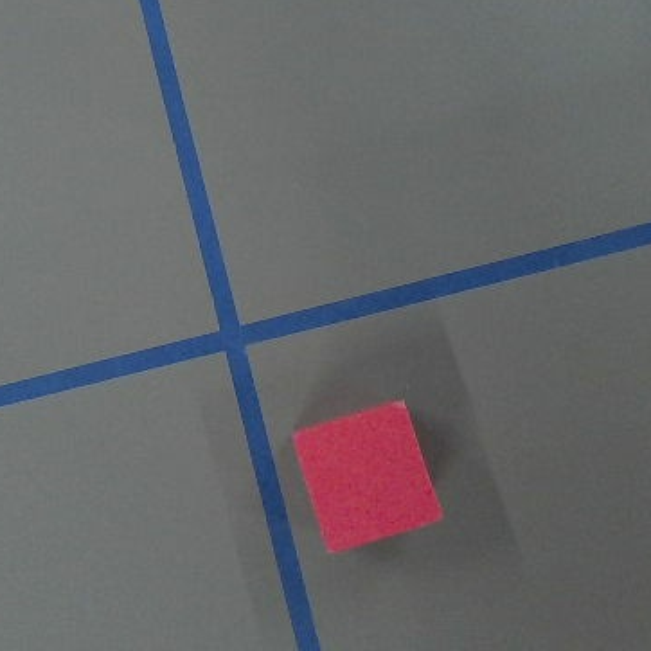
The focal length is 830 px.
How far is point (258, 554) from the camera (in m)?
0.393
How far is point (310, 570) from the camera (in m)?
0.390
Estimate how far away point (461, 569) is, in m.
0.383
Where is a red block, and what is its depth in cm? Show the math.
Position in the image: (367, 475)
Opposite edges: (347, 415), (387, 538)
Apparent size = sqrt((387 - 347)^2 + (538 - 415)^2) = 129 px
Actual size ≈ 5.1 cm
Distance = focal length * actual size / apparent size = 830 * 5.1 / 129 = 32.8 cm
